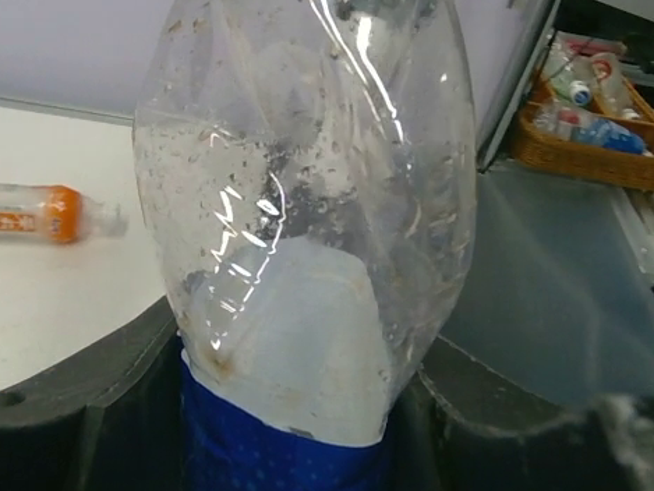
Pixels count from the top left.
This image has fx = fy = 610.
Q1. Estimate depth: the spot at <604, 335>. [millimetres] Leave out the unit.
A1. 759

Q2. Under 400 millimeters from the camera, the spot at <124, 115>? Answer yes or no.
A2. no

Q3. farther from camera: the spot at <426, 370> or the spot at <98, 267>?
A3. spot at <98, 267>

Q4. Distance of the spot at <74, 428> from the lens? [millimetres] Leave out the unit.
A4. 63

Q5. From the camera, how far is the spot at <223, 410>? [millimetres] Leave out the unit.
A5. 88

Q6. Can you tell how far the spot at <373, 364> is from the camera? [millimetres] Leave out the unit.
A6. 84

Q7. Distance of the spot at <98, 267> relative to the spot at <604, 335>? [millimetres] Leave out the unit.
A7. 615

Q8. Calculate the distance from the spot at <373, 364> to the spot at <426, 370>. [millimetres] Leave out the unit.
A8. 10

